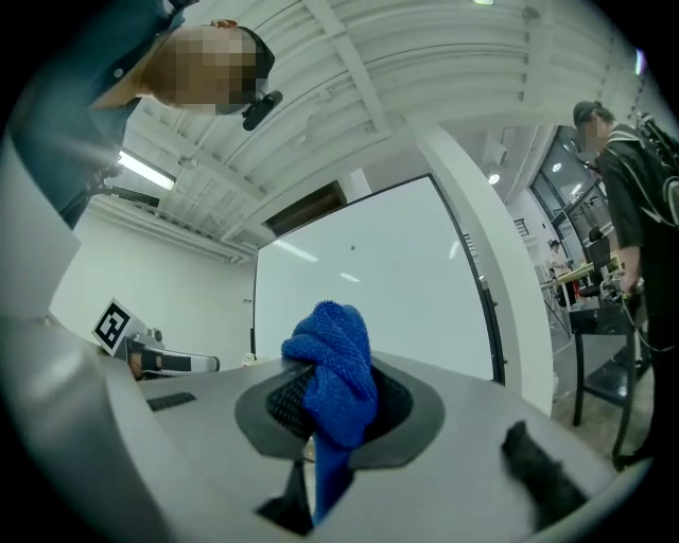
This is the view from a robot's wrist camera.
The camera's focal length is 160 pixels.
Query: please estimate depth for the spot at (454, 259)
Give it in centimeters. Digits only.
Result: 50.2
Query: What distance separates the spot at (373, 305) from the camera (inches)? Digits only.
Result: 23.5
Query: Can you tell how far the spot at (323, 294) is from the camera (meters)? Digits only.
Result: 0.709
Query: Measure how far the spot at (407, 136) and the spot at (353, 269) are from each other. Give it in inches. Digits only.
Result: 57.4
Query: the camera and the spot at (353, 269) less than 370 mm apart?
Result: Nope.
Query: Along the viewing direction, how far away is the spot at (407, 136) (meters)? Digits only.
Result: 1.171
